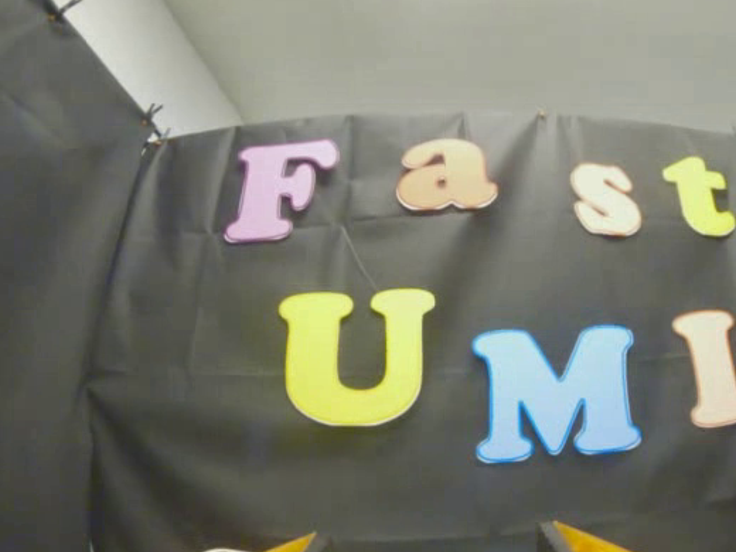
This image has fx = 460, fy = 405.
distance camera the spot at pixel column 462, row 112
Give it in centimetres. About 134.5 cm.
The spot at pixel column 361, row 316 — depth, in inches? About 40.7 in.
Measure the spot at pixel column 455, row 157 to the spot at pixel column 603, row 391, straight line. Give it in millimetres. About 803 mm.
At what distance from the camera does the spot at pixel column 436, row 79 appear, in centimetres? About 266.9 cm.
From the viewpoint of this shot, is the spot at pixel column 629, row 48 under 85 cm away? No.
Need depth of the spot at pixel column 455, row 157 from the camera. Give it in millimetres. About 1222 mm.
